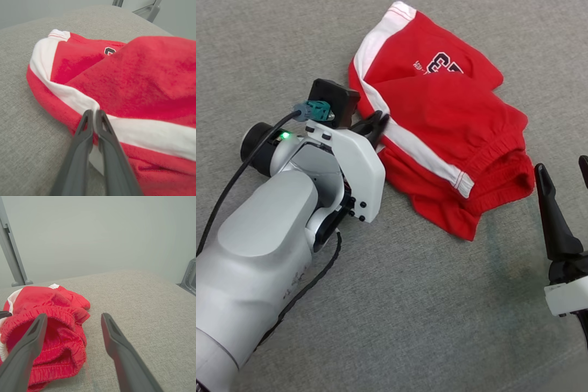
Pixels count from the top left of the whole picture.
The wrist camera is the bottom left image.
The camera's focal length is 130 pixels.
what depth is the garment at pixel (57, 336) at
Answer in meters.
0.138 meters
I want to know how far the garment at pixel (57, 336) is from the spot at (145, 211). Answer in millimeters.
726 millimeters
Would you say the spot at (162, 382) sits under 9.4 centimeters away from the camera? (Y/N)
N
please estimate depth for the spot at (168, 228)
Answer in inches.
29.7 inches
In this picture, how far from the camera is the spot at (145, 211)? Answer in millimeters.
676 millimeters
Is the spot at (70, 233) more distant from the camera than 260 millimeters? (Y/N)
Y
